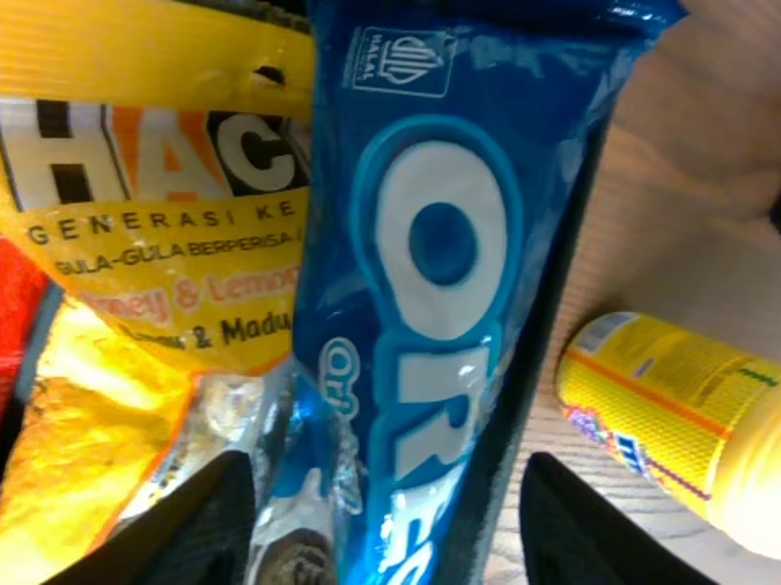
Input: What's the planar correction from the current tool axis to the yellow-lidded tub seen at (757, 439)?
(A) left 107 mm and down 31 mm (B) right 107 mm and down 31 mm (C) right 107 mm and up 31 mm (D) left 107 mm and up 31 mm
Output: B
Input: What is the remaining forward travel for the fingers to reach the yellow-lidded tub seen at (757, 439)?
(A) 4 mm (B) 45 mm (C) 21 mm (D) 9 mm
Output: B
